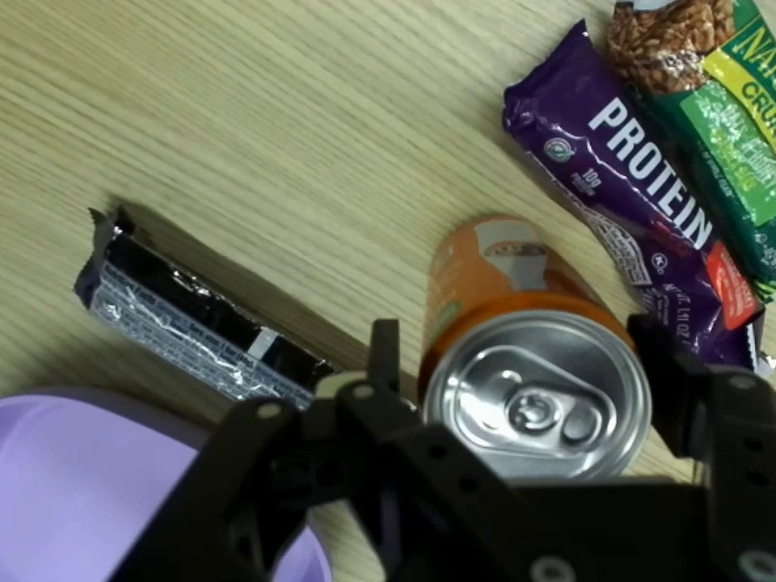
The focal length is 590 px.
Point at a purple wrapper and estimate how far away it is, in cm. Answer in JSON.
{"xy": [571, 115], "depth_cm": 19.3}
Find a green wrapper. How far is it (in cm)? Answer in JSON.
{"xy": [696, 53], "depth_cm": 18.5}
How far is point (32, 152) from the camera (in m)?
0.234
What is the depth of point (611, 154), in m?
0.194
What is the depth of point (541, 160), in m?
0.201
